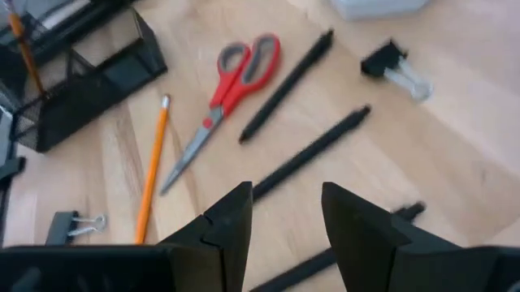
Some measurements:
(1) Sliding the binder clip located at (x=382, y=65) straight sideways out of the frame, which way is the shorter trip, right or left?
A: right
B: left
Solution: A
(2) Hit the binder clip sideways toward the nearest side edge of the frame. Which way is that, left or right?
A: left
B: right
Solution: B
